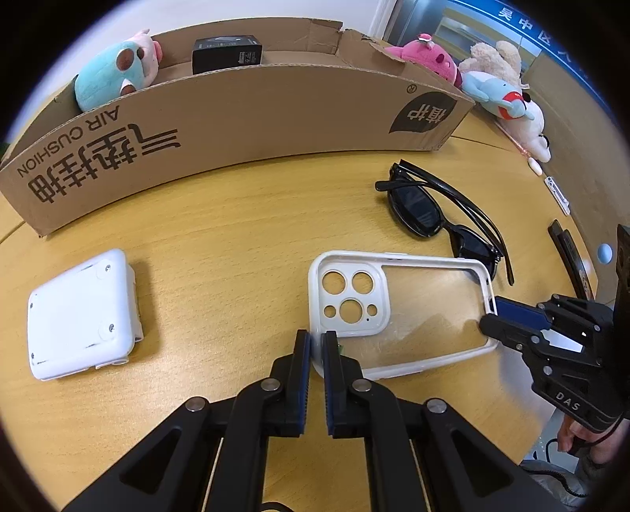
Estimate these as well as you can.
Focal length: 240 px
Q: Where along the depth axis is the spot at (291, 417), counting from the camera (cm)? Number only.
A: 6.7
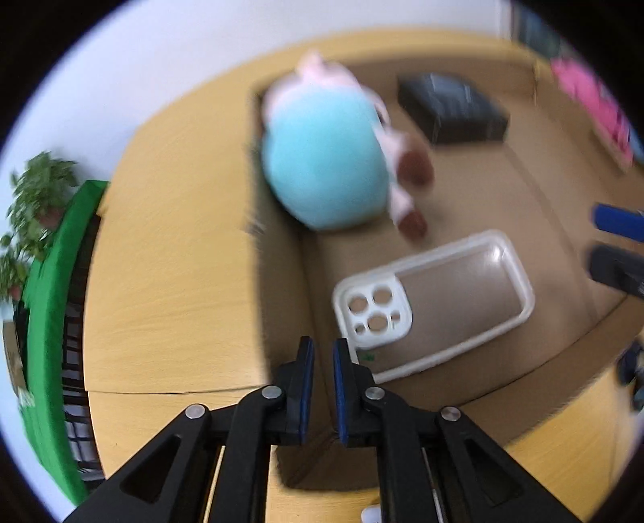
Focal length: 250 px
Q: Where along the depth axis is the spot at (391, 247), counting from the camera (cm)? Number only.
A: 17.8
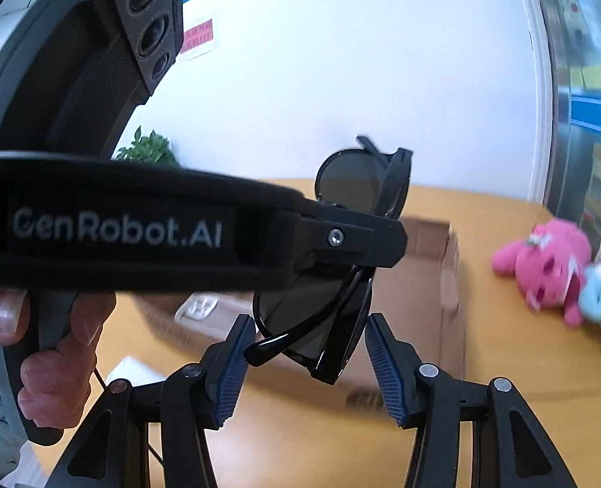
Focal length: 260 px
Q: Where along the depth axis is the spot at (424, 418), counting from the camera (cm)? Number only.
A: 5.9
